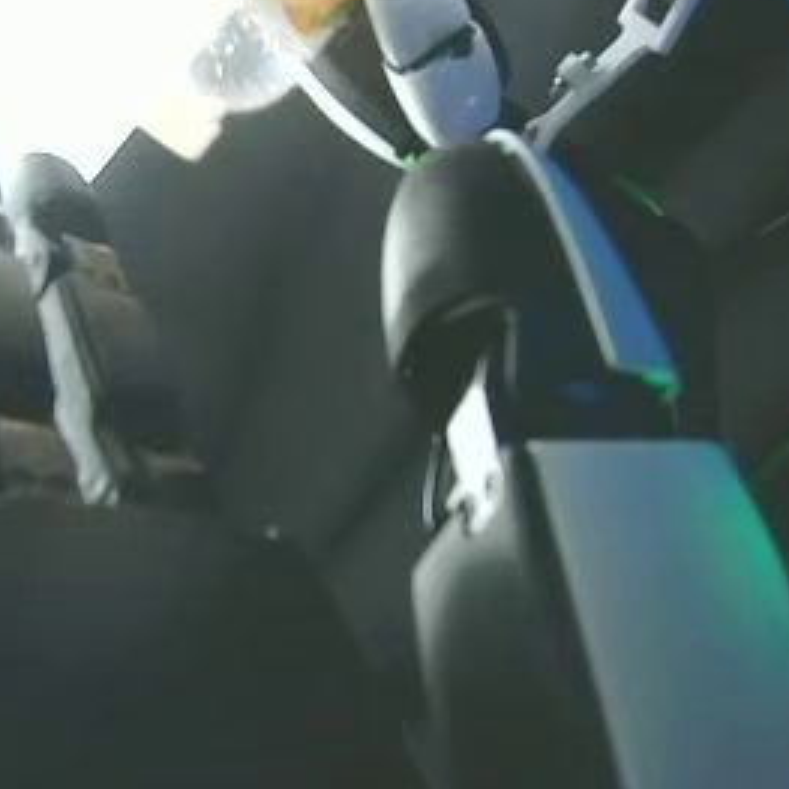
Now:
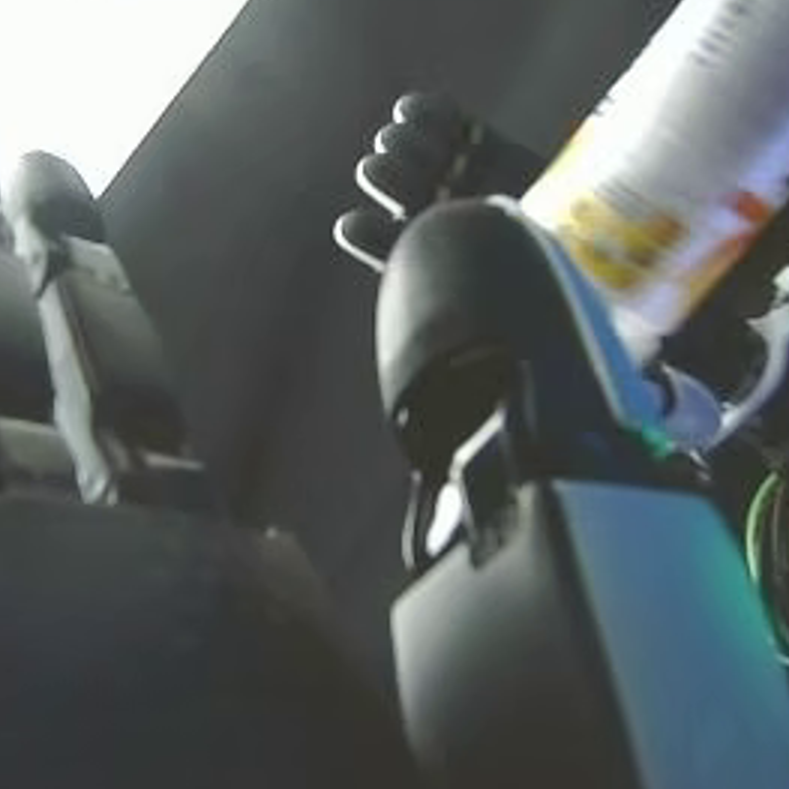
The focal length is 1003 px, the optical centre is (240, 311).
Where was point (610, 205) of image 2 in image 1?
moved
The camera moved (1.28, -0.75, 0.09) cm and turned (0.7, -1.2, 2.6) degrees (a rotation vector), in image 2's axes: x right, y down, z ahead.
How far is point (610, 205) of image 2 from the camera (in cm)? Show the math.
Match in image 1: it moved, so can't triangulate
Depth ≈ 31.0 cm
